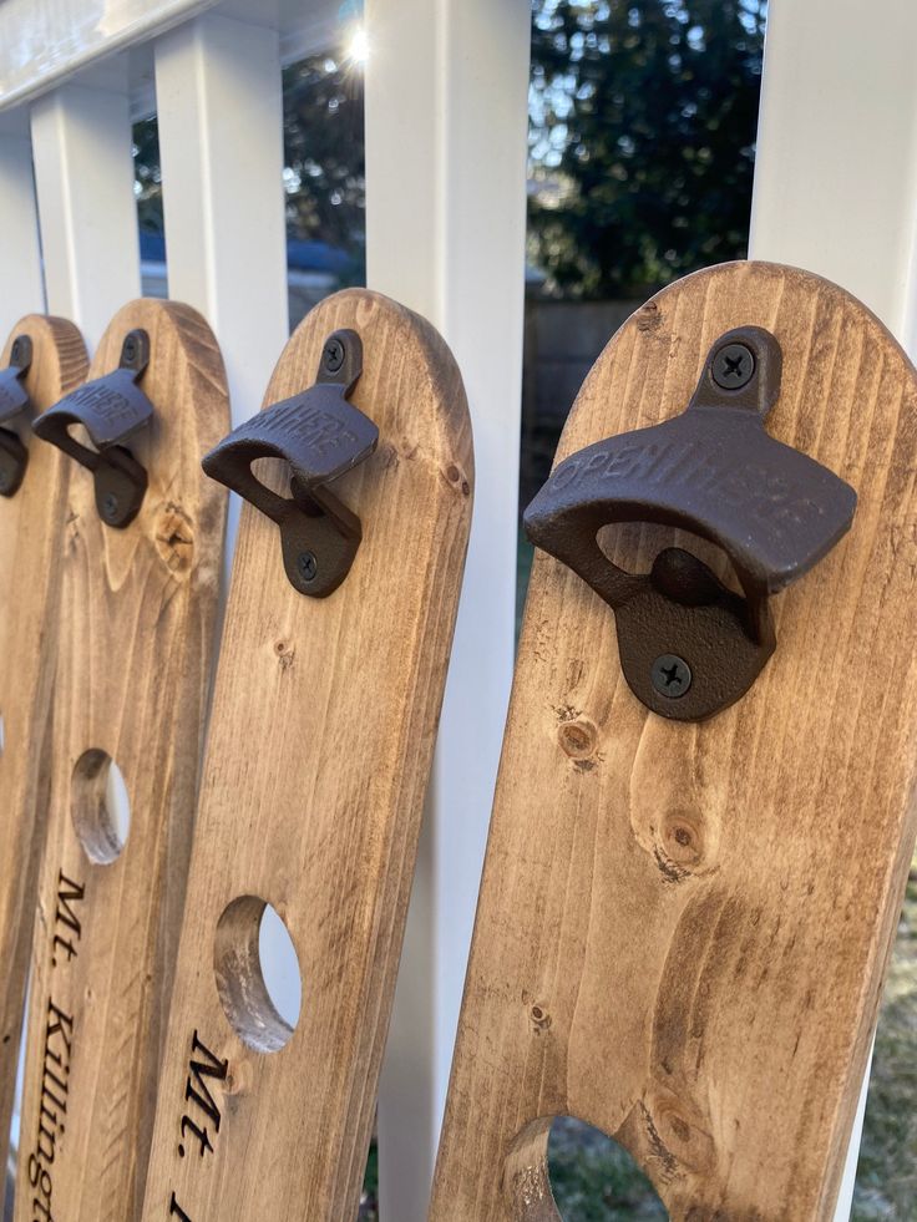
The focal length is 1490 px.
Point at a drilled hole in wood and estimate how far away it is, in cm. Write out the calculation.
Position in the image: (257, 974)
Edges: (244, 896), (270, 1051)
Apparent span = sqrt((270 - 244)**2 + (1051 - 896)**2) = 157 px
Real span ~ 4.6 cm
Depth = focal length * real span / apparent span = 1490 * 4.6 / 157 = 43.7 cm
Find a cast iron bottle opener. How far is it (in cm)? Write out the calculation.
Position in the image: (708, 502)
Edges: (655, 711), (749, 326)
Apparent span = sqrt((749 - 655)**2 + (711 - 326)**2) = 396 px
Real span ~ 8.5 cm
Depth = focal length * real span / apparent span = 1490 * 8.5 / 396 = 32.0 cm
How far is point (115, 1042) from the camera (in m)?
0.468
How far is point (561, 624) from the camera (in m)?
0.350
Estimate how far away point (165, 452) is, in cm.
46.4
